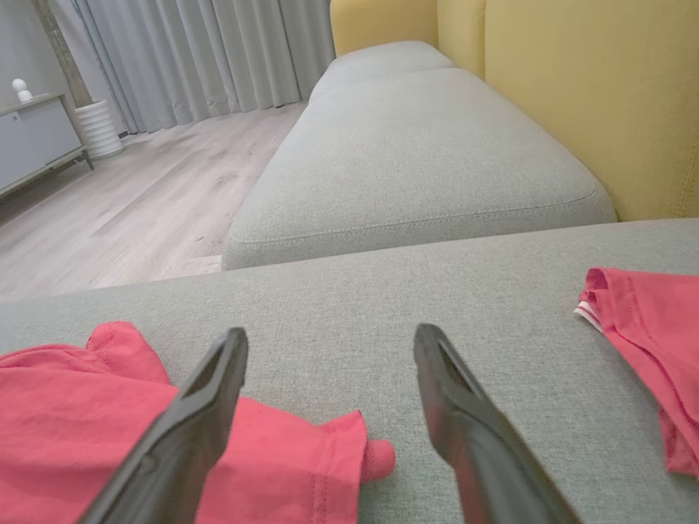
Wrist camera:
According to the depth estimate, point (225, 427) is 0.084 m from the camera.
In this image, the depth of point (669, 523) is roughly 0.172 m.
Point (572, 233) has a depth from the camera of 0.424 m.
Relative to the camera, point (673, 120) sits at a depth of 0.497 m.
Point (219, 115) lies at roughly 3.688 m from the camera.
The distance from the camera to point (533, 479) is 0.064 m.
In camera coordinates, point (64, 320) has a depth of 0.406 m.
